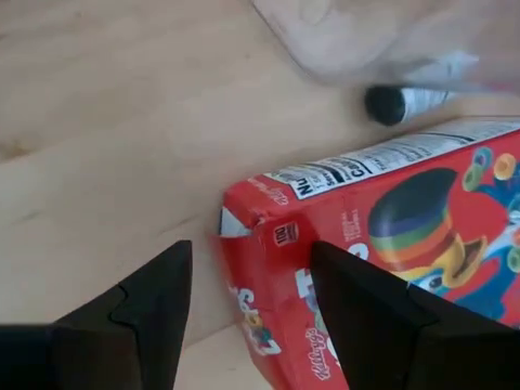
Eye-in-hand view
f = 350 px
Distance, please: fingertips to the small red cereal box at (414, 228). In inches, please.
Around 2.2 in, I'd say.
